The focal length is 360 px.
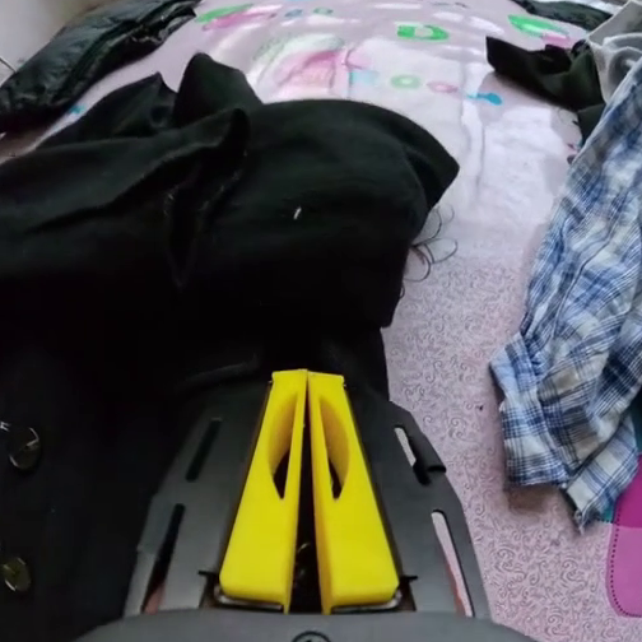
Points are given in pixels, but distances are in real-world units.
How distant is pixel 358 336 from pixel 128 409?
0.607 ft

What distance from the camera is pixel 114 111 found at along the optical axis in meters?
0.405

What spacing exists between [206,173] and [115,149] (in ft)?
0.446

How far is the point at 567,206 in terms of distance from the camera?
0.287 meters

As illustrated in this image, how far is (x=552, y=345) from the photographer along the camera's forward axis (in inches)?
9.32

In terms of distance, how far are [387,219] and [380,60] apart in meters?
0.459

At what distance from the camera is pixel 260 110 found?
28.3 centimetres

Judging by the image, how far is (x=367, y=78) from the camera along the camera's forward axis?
1.570 ft

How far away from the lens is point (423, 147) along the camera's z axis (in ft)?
0.942

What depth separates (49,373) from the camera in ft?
0.793

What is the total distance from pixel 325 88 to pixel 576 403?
0.503 m

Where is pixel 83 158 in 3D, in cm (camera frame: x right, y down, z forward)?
(-23.8, -17.5, 29.9)

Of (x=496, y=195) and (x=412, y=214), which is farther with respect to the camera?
(x=496, y=195)

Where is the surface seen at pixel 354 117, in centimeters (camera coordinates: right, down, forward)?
(2.8, -16.6, 26.9)

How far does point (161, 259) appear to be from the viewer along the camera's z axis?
216 millimetres

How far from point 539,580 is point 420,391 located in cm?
17.3

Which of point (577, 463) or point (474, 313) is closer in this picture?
point (577, 463)

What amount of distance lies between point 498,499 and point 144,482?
0.851 feet

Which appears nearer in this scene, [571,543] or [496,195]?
[571,543]

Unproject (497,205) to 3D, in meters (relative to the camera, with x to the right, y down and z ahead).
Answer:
(0.182, -0.123, 0.341)

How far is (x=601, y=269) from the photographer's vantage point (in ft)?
0.769
